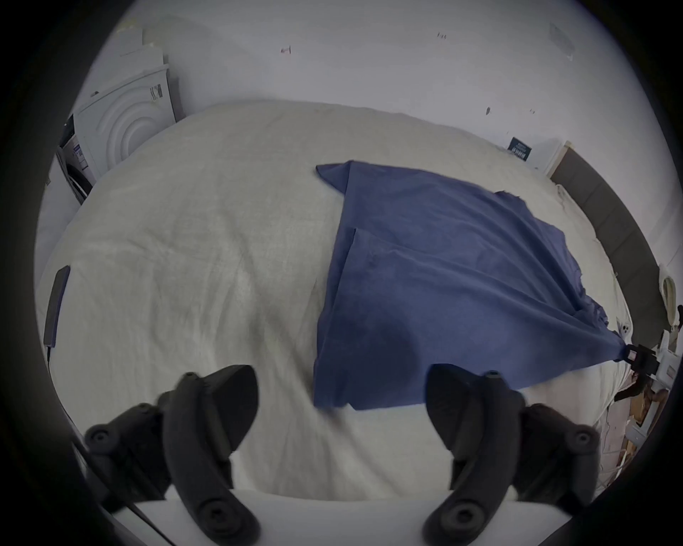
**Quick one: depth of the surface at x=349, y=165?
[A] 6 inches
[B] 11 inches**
B

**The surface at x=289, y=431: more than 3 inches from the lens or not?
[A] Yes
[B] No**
A

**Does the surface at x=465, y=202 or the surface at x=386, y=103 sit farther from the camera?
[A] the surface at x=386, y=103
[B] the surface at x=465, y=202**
A

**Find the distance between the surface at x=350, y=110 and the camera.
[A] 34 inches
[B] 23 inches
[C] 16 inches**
B

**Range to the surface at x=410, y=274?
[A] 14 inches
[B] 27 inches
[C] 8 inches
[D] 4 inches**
C

